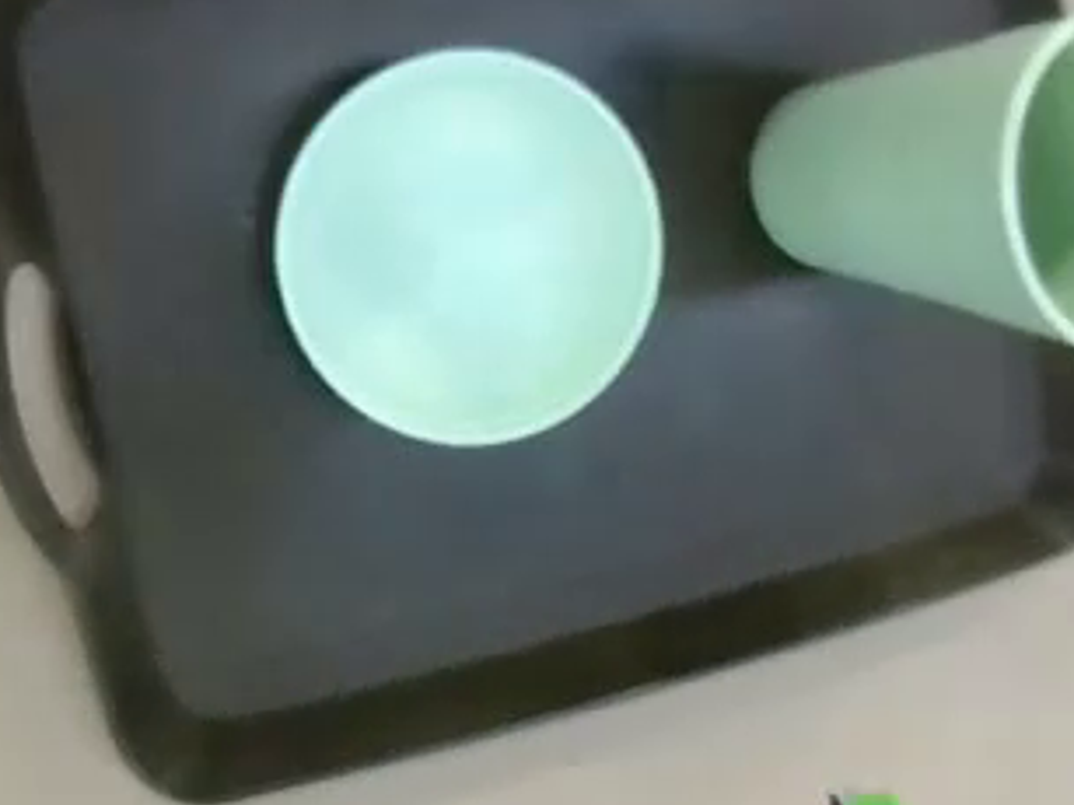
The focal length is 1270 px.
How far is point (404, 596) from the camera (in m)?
0.433
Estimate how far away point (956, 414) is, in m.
0.464
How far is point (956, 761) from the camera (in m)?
0.498
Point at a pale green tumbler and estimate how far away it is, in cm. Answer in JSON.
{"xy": [998, 166], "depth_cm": 27.4}
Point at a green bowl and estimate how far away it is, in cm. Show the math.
Position in the image: (470, 208)
Edge pixels: (381, 72), (556, 423)
Apparent size = √((556 - 381)² + (423 - 72)²) = 392 px
Actual size ≈ 11.6 cm
Distance = focal length × actual size / apparent size = 1270 × 11.6 / 392 = 37.6 cm
